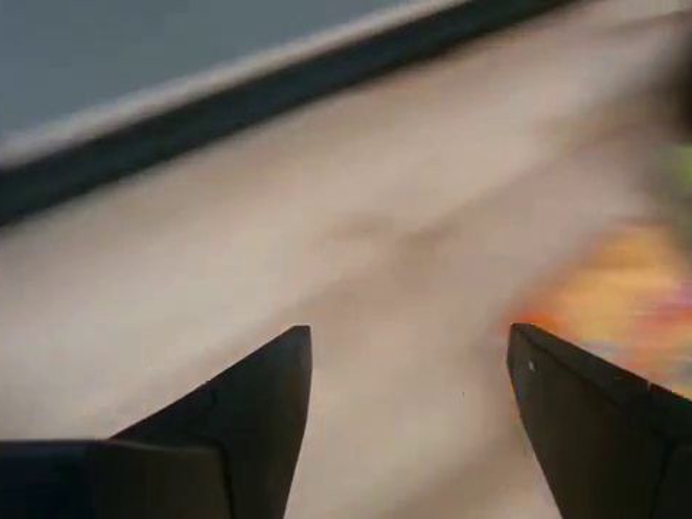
Operator: I'm checking: the spot at pixel x=414, y=483 further than 10 cm from the camera?
Robot: Yep
Operator: The spot at pixel x=532, y=29 or the spot at pixel x=55, y=304, farther from camera? Reply in plain English.
Robot: My answer is the spot at pixel x=532, y=29.
Operator: How far is the spot at pixel x=48, y=302 from where the picture was taken? Reply in plain English.
Robot: It's roughly 21.0 cm from the lens.
Operator: the depth at the spot at pixel x=48, y=304? Reply in plain English.
Robot: 21.0 cm, roughly.
Operator: Range to the spot at pixel x=170, y=77? Reply in plain English.
Robot: About 26.2 cm.
Operator: In this picture, how far from the camera is the spot at pixel x=175, y=287? Reply in plain English.
Robot: About 22.1 cm.
Operator: The spot at pixel x=48, y=302 from the spot at pixel x=55, y=304, distance? Reply in plain English.
Robot: Looks like 0.3 cm.
